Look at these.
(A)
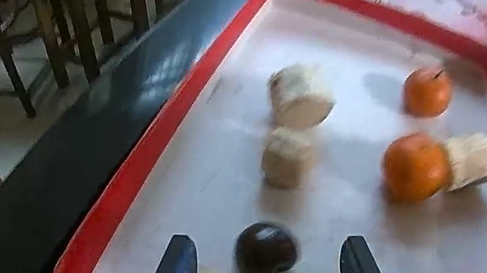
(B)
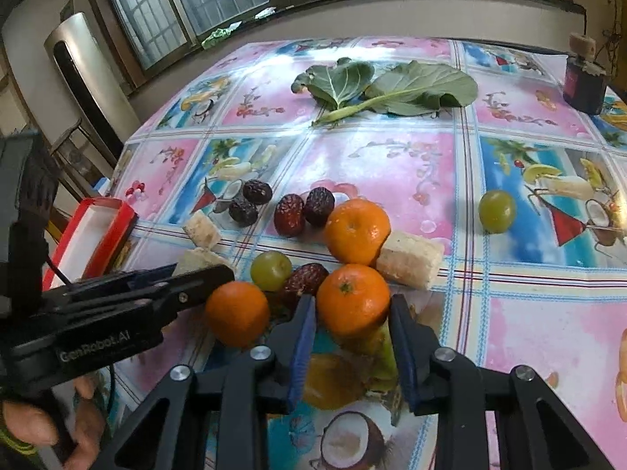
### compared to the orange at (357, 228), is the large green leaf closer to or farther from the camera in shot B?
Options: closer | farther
farther

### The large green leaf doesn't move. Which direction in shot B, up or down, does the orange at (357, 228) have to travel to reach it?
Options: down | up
up

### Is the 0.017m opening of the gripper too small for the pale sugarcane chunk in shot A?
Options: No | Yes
Yes

